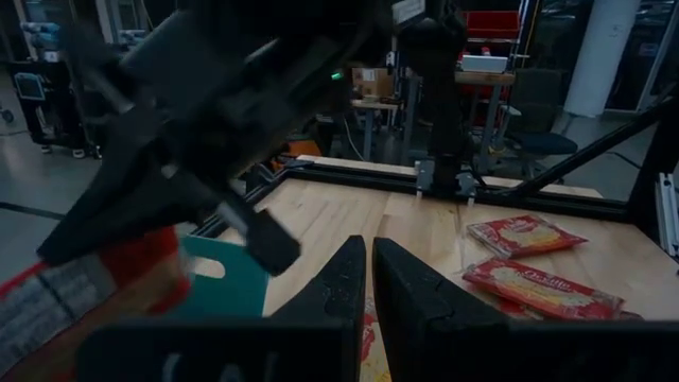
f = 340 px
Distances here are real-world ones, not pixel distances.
Pixel (358, 82) and pixel (572, 21) are 3.11 metres apart.
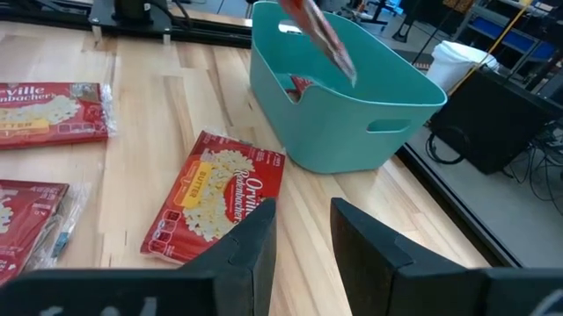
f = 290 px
Pixel (431, 20) and pixel (175, 228) are 5.04 metres apart.
